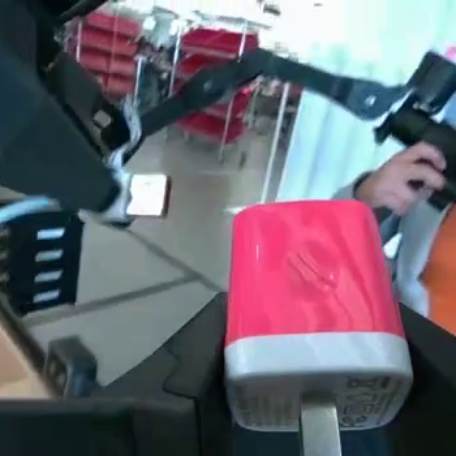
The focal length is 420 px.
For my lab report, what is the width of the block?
31 millimeters.
